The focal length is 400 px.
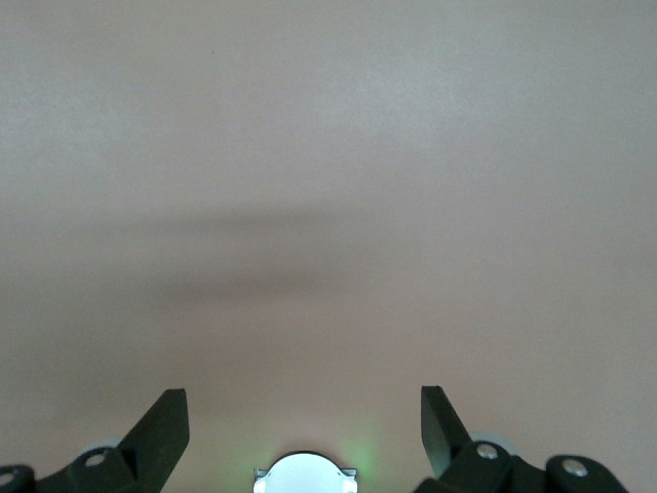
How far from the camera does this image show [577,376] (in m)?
0.66

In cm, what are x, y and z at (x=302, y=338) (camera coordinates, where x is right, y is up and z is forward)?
(-4.7, -14.9, 65.5)

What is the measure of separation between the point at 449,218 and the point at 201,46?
433mm

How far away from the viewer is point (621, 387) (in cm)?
66.4

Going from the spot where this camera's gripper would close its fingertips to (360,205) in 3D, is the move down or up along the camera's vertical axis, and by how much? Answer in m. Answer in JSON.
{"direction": "up", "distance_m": 0.123}

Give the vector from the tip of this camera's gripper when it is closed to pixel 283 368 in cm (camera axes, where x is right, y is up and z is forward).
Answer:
(-6.9, -14.2, 50.5)

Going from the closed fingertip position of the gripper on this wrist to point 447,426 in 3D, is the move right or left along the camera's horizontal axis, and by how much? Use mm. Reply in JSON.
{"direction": "right", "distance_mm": 45}

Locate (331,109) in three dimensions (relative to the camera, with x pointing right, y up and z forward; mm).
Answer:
(0, 198, 567)

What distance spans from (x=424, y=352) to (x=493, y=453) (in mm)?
579

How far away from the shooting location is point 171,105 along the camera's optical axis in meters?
0.57

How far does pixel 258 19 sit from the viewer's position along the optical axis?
54.1cm

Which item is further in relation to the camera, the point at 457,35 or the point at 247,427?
the point at 247,427

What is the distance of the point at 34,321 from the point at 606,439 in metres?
1.00

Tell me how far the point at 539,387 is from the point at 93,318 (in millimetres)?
755

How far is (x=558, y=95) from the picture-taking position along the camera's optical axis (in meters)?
0.55

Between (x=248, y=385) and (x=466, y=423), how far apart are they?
383 millimetres

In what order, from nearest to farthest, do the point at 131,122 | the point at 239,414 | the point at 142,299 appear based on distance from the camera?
the point at 131,122 → the point at 142,299 → the point at 239,414

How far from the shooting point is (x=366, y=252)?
0.62 meters

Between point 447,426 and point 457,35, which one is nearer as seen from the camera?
point 447,426

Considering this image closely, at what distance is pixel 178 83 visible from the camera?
0.56m

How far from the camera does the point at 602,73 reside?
1.788 feet

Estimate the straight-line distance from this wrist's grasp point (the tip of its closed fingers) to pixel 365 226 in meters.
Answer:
0.46

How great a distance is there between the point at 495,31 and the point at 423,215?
268 mm

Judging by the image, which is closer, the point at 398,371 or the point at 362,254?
the point at 362,254

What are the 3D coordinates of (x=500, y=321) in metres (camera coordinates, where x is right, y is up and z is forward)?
(0.274, -0.120, 0.641)

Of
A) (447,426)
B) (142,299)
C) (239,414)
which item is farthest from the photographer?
(239,414)

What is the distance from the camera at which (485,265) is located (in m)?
0.62
